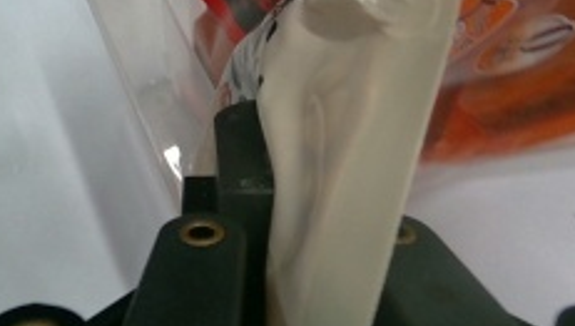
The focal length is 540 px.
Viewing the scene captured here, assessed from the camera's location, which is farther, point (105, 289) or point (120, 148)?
point (120, 148)

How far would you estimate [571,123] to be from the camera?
0.628 feet

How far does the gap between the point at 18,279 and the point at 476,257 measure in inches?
8.49

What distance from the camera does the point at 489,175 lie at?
0.996 ft

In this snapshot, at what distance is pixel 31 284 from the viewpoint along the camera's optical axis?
239mm

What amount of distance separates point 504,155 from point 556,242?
101mm

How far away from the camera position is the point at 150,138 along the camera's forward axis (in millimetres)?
287

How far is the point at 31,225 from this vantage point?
0.830 ft

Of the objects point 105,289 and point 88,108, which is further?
point 88,108

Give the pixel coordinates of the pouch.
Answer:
(362, 140)

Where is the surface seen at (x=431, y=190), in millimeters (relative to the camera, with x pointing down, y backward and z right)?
(13, -294, 73)

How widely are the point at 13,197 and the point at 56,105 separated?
0.195 feet

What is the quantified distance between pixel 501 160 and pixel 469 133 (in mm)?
15

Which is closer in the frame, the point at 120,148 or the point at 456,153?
the point at 456,153

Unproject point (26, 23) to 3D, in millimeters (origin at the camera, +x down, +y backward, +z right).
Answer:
(-88, -319, -165)

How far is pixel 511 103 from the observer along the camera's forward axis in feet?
0.676

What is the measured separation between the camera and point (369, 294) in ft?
0.214

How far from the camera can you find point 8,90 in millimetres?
291
